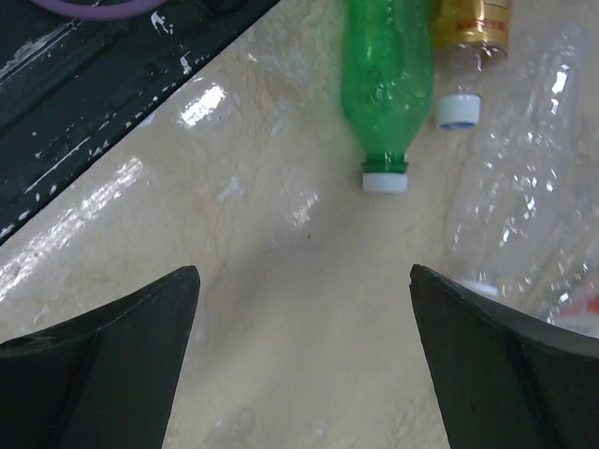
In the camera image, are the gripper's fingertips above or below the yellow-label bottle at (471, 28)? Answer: below
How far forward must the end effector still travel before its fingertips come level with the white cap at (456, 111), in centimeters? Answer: approximately 14.4 centimeters
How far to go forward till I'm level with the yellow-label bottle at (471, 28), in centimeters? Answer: approximately 16.5 centimeters
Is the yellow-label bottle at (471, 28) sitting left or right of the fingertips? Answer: right
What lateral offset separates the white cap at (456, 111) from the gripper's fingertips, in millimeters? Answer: right: 105 millimeters
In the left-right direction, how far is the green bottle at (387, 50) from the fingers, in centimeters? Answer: right: 5.3 centimeters
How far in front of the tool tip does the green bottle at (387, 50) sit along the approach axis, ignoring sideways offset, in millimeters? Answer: approximately 157 millimeters
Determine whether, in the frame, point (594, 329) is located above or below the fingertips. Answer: below
